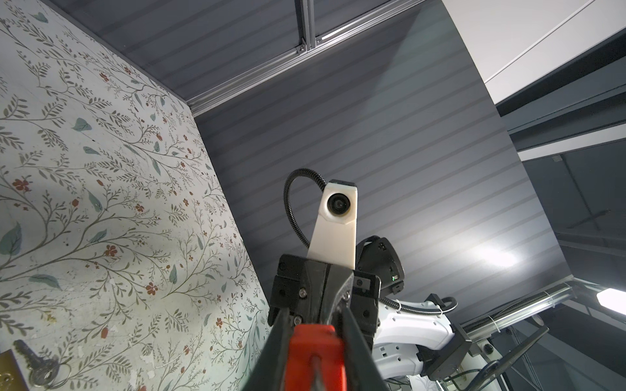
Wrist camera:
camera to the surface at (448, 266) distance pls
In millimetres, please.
It's 724 mm away.
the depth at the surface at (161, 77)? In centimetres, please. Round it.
Around 63 cm.
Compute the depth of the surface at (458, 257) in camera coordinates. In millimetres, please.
Maybe 724 mm.
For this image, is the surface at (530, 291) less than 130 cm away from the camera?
yep
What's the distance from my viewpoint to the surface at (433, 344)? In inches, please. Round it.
About 15 in from the camera.
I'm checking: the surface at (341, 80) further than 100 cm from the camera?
nope
